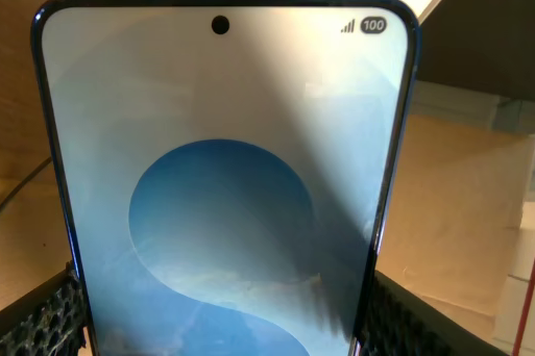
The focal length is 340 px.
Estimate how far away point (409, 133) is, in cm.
79.7
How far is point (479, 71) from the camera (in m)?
0.72
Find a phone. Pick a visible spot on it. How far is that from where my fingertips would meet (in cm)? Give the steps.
Where the fingertips would meet: at (221, 288), depth ≈ 9.5 cm
Phone: at (225, 97), depth ≈ 7.1 cm
Ahead = object depth - fingertip depth = 7.1 - 9.5 = -2.4 cm
Right of the fingertips ≈ 0.1 cm
Down from the fingertips ≈ -4.9 cm
Total distance = sqrt(ahead^2 + right^2 + down^2) = sqrt((-2.4)^2 + 0.1^2 + (-4.9)^2) = 5.5 cm
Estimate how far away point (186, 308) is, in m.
0.09
